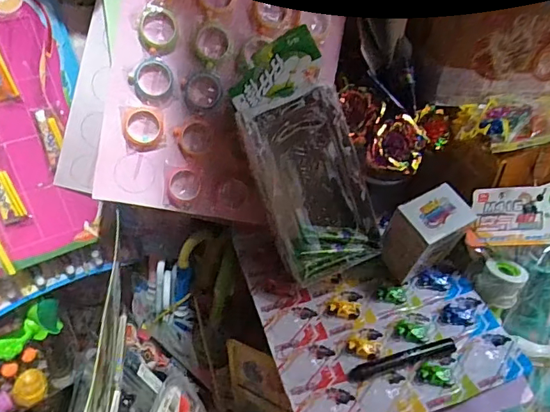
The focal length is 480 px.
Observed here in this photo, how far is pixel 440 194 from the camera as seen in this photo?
0.585m

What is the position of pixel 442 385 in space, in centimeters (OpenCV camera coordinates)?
(19.3, 20.7, 54.9)

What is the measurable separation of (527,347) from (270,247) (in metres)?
0.369

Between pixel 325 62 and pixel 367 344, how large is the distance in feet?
1.224

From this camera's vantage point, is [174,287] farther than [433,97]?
Yes

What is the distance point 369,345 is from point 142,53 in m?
0.455

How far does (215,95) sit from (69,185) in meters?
0.239

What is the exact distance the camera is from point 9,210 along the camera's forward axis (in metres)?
0.630

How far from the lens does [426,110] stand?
644 millimetres

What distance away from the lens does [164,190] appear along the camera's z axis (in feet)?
2.052

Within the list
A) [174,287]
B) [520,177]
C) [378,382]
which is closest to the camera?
[378,382]

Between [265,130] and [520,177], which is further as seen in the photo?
[520,177]

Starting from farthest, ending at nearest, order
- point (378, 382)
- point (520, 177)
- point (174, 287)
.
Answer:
point (174, 287)
point (520, 177)
point (378, 382)

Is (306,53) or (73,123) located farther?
(73,123)

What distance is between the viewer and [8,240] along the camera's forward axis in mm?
639

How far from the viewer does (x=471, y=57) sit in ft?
2.001

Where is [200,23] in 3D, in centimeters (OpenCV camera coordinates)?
(-9.4, -22.9, 59.9)

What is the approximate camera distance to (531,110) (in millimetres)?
606

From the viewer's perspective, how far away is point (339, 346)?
0.583 m

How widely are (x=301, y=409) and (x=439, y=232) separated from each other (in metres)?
0.258

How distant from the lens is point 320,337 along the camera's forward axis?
0.591m

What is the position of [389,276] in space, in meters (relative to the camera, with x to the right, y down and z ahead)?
(0.150, 0.092, 0.625)

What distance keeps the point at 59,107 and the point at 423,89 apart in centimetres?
48.5
